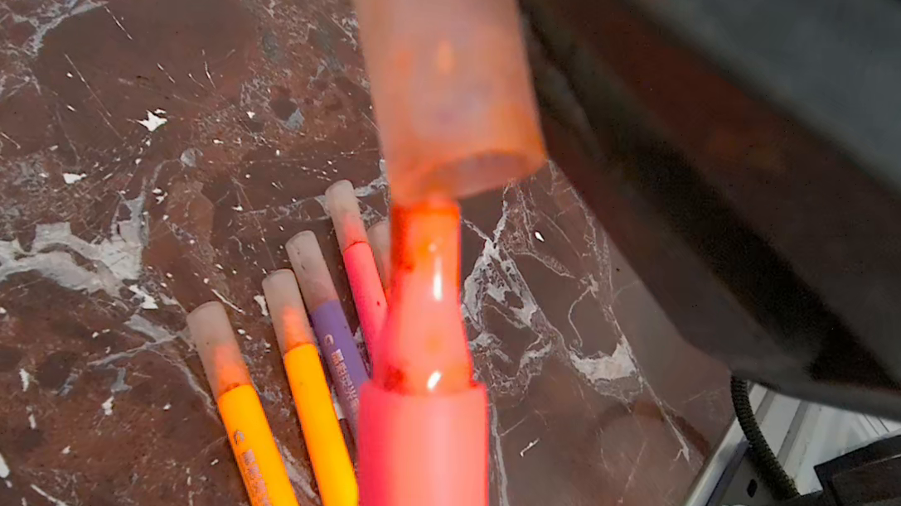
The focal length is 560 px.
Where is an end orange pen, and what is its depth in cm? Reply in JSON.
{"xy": [294, 334], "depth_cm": 24.3}
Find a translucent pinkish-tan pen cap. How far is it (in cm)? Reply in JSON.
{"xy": [217, 348], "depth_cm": 22.1}
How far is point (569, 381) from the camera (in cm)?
33.6
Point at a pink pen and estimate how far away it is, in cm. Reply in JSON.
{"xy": [344, 210], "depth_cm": 28.9}
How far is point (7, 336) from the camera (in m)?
0.196
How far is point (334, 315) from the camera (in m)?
0.255
